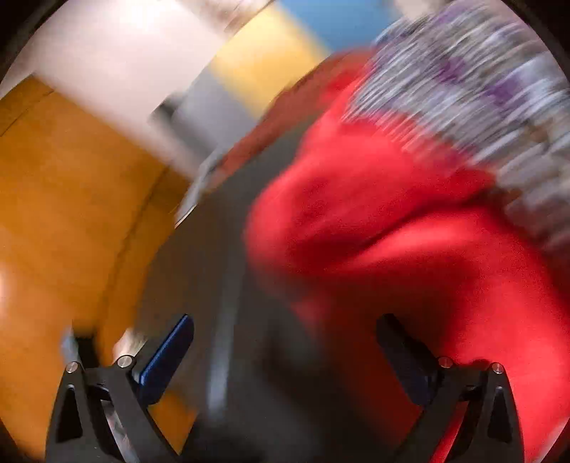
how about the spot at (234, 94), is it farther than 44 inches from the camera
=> no
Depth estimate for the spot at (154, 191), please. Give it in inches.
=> 50.1 inches
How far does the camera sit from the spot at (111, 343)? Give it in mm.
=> 784 millimetres
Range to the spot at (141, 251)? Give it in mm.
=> 1098 millimetres
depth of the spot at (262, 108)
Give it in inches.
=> 30.7 inches
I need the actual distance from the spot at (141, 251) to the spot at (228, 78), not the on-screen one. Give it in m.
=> 1.035 metres
